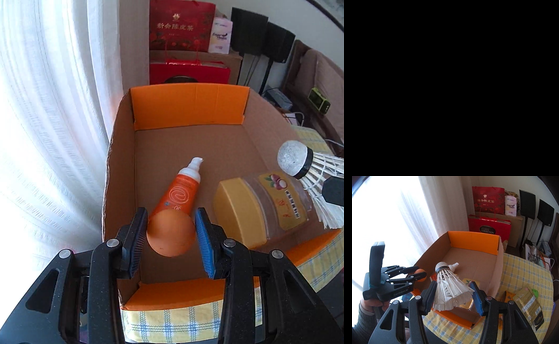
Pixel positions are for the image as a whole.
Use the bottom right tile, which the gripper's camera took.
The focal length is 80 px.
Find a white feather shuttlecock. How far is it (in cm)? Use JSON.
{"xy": [450, 286], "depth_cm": 9.5}
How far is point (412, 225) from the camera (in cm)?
29.5
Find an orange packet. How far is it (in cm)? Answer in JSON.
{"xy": [509, 295], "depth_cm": 17.2}
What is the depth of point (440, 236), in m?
0.34
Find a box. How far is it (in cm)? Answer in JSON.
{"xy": [473, 242], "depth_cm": 32.4}
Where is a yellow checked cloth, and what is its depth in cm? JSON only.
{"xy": [520, 269], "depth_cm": 23.7}
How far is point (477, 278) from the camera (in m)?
0.27
